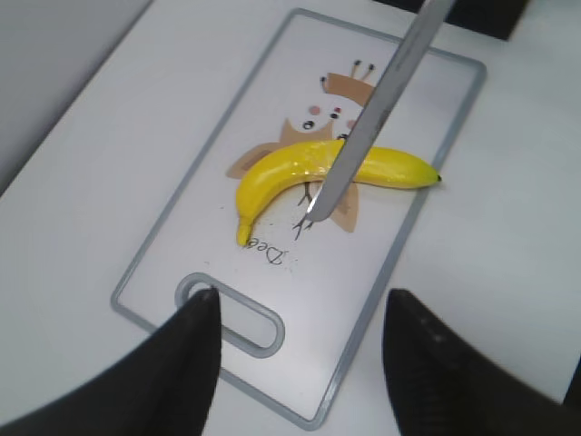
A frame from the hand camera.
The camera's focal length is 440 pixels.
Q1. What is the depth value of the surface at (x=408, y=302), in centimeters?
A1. 10.7

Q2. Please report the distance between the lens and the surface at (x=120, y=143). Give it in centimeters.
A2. 49.1

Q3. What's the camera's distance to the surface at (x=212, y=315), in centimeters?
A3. 10.9

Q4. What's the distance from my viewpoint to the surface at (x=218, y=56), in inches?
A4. 19.8

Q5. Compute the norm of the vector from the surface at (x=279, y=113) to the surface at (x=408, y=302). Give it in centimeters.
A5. 37.4

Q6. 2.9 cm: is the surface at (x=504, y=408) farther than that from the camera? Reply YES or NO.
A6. YES

